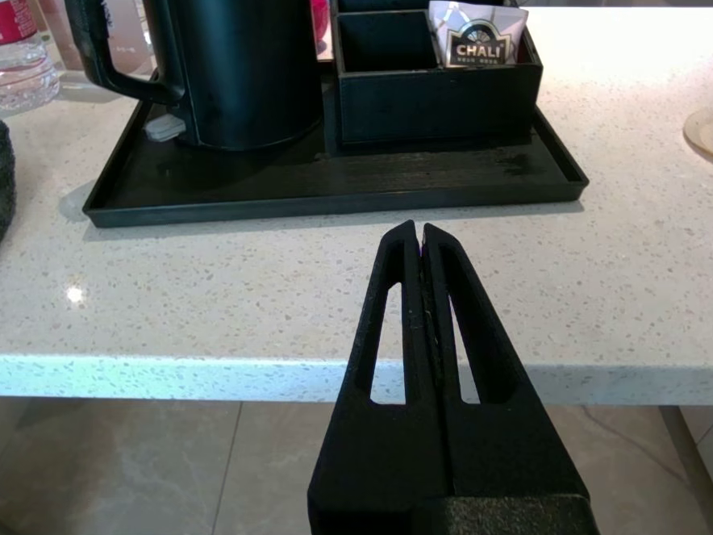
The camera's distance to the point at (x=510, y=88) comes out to 42.4 cm.
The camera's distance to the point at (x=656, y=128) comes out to 46.5 cm.
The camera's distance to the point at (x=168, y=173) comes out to 42.2 cm.
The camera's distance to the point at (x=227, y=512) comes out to 108.0 cm.
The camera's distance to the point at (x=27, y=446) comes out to 119.9 cm.
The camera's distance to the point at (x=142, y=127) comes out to 47.2 cm.
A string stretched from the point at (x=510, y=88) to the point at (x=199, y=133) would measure 25.7 cm.
